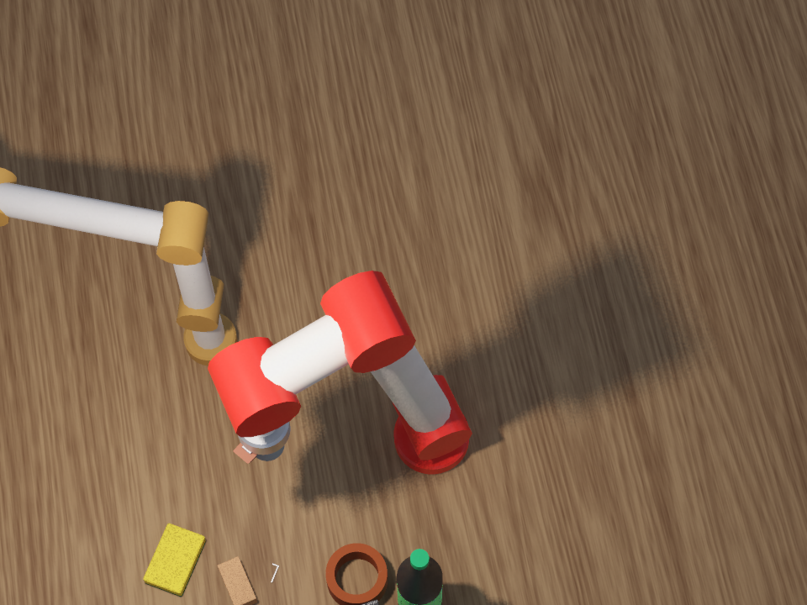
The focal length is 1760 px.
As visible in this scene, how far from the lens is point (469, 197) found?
3.378m

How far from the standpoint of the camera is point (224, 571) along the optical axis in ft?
10.024

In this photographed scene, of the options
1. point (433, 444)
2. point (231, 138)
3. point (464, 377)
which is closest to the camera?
point (433, 444)

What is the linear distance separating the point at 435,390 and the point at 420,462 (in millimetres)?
270

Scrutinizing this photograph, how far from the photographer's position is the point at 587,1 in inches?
139.98

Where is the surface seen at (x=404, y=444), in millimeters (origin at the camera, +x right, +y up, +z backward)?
(2, -255, -3141)

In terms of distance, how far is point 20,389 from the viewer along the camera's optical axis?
3.228 metres

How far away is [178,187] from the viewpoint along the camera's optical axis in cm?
339.3

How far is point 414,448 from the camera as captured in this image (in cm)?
313.8

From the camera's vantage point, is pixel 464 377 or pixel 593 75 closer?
pixel 464 377

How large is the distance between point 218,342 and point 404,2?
0.838 metres

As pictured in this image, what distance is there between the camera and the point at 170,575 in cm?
305.7

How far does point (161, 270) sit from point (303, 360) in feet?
2.766

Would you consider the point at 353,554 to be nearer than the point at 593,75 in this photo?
Yes

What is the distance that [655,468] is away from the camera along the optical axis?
3.155 metres

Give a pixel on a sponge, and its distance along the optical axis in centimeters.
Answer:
(174, 560), 306.8 centimeters

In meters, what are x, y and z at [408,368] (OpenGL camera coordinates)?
(0.007, -0.102, -2.707)

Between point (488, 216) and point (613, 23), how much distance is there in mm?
505
